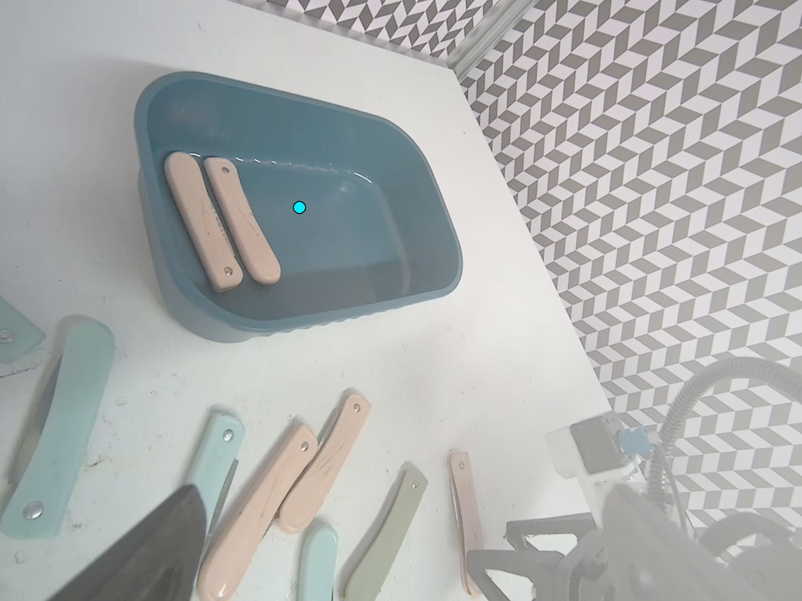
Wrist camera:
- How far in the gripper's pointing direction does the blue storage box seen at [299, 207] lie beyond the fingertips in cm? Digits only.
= 28.3
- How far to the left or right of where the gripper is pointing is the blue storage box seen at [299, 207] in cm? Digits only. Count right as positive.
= -7.7
